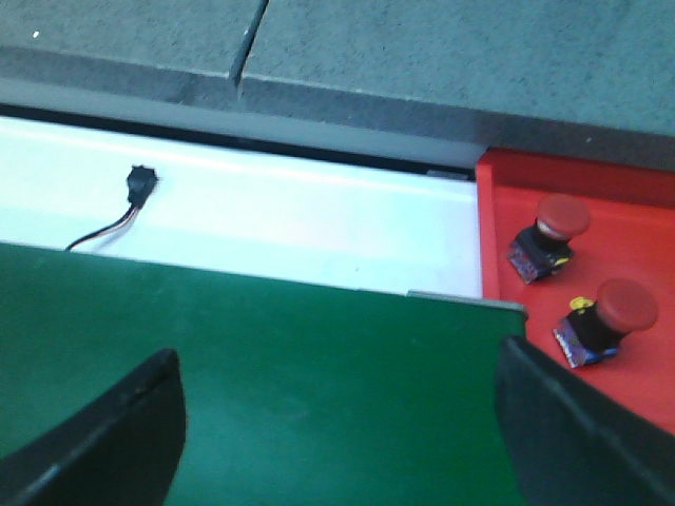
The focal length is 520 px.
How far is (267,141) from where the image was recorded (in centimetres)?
50.0

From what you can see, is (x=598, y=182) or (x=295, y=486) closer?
(x=295, y=486)

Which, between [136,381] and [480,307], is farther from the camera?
[480,307]

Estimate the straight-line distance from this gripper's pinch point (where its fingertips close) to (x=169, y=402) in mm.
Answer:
38

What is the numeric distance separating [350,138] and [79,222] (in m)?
0.246

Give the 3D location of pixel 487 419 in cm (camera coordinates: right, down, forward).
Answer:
(8.7, 10.1, 29.7)

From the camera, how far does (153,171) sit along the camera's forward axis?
46.2cm

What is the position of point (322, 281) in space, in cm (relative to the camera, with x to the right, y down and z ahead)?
(-1.0, 3.3, 41.8)

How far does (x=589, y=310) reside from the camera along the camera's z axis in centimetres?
36.3

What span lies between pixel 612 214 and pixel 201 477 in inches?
16.10

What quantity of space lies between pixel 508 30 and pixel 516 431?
454 mm

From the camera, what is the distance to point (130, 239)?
1.414ft

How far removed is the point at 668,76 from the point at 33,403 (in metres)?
0.531

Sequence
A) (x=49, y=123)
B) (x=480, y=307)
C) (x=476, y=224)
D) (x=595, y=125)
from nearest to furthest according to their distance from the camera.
(x=480, y=307) < (x=595, y=125) < (x=476, y=224) < (x=49, y=123)

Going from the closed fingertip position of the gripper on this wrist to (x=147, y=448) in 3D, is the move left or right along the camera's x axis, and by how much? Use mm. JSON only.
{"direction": "left", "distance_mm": 36}

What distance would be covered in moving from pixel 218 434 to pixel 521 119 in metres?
0.318

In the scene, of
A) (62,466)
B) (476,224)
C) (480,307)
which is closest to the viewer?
(62,466)

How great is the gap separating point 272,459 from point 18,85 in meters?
0.408

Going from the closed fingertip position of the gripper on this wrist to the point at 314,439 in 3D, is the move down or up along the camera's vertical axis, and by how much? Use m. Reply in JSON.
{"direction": "down", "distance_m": 0.076}

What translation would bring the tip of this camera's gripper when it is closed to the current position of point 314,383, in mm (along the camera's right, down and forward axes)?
(-14, 51, 185)

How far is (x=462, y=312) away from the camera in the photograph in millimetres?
333

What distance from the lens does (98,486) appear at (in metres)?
0.075

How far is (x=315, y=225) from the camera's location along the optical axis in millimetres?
452

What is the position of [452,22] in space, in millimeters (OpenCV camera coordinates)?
(108, -199, 477)

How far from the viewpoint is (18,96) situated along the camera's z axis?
0.487m

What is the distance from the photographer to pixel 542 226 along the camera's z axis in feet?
1.244

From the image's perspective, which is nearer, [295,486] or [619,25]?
[295,486]
